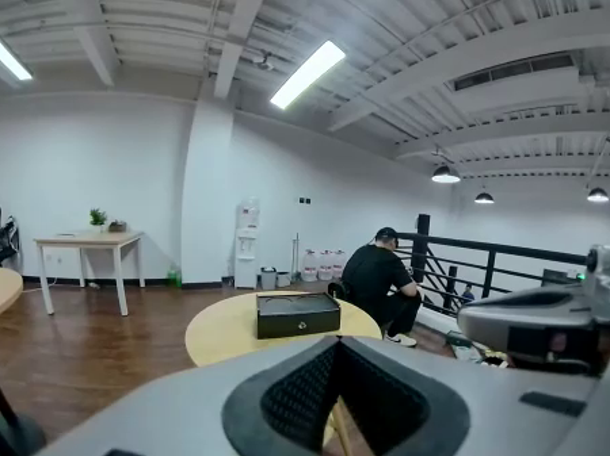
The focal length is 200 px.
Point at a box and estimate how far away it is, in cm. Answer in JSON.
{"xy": [297, 315], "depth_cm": 53.0}
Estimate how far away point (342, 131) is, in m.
3.572
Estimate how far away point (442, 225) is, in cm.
605.9
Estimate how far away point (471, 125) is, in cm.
296.7
